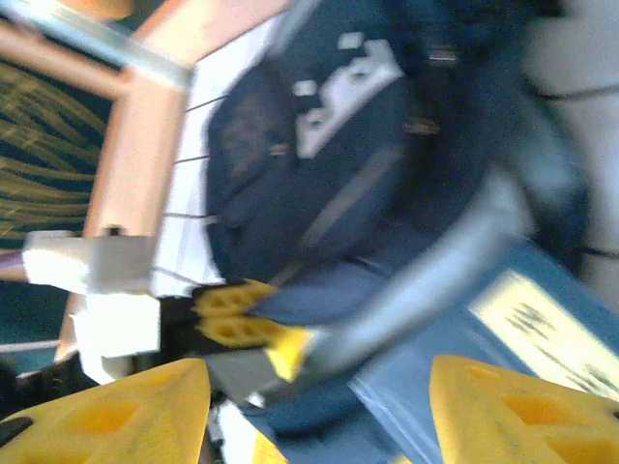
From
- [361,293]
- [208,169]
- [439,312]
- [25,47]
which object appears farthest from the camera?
[25,47]

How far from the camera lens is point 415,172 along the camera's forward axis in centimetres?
23.8

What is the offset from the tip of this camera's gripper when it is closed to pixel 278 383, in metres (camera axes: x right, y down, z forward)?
(-0.020, 0.052, 0.130)

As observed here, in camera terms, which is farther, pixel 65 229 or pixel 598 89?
pixel 65 229

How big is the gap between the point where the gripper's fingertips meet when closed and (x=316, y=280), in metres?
0.08

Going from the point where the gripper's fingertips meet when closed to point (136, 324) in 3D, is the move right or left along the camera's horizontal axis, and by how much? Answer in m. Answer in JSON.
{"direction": "left", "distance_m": 0.077}

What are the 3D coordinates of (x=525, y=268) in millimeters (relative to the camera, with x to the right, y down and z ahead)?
(106, 16, 185)

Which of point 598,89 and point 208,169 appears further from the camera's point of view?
point 208,169

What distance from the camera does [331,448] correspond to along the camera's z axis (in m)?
0.25

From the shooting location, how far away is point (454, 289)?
0.663 feet

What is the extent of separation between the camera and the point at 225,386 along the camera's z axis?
0.21 metres

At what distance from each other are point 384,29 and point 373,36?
10 millimetres

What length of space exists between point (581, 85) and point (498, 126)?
0.07 meters

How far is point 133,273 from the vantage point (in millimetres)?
161

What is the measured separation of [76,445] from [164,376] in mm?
23

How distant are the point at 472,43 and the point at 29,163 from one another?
68.8cm

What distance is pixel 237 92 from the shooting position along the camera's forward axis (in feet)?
1.51

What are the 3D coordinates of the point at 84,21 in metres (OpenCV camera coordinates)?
(-0.377, -0.360, 0.635)

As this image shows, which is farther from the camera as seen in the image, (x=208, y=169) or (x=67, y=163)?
(x=67, y=163)

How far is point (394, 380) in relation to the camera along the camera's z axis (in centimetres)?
21.6

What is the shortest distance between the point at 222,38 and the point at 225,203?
0.35 metres

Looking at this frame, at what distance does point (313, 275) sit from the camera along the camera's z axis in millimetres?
177

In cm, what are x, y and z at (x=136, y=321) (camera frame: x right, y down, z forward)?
(-7.4, 3.7, 16.3)

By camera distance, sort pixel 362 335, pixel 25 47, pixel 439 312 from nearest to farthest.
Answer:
pixel 439 312 → pixel 362 335 → pixel 25 47

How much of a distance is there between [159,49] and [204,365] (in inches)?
30.21

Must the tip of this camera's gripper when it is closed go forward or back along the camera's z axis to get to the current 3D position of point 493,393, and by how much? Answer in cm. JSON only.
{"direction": "back", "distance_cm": 2.4}

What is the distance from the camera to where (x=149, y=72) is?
2.384 ft
